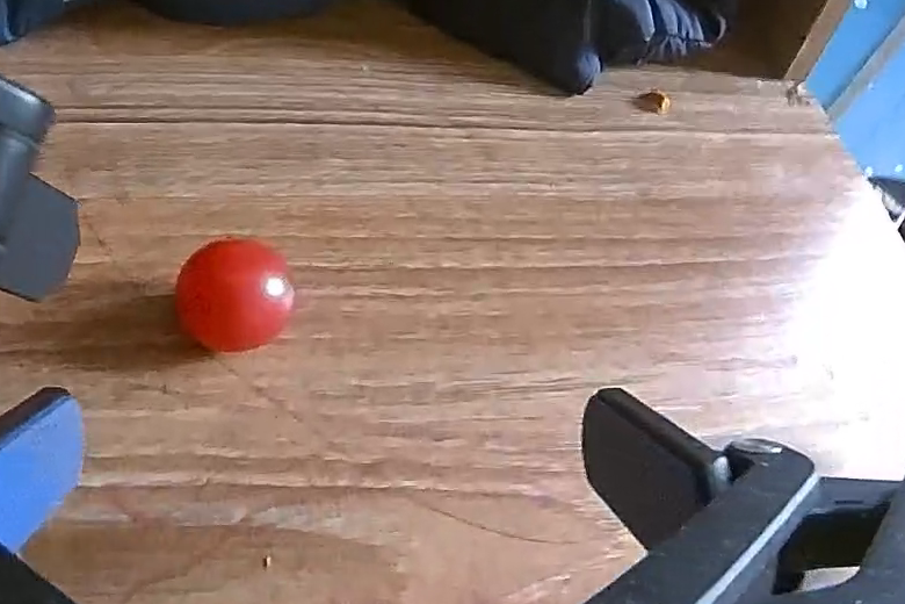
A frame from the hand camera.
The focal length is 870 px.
Operator: Could you tell me the width of the red cherry tomato, in inches?
Robot: 1.0 inches wide.
Operator: Guess how far the red cherry tomato is from the lens. Answer in inches.
Robot: Somewhere near 6.8 inches.
